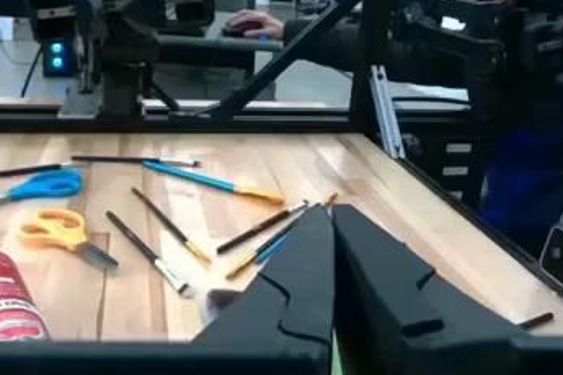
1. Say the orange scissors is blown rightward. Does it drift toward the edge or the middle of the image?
the middle
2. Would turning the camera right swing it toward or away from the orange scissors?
away from
